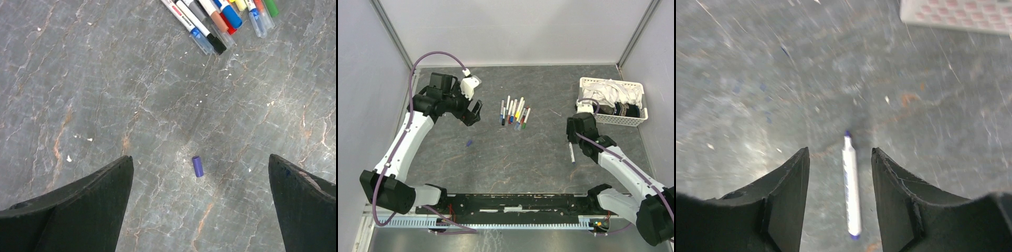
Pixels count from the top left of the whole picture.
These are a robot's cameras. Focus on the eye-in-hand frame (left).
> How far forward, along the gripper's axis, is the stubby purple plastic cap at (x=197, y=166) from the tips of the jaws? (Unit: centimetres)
10.5 centimetres.
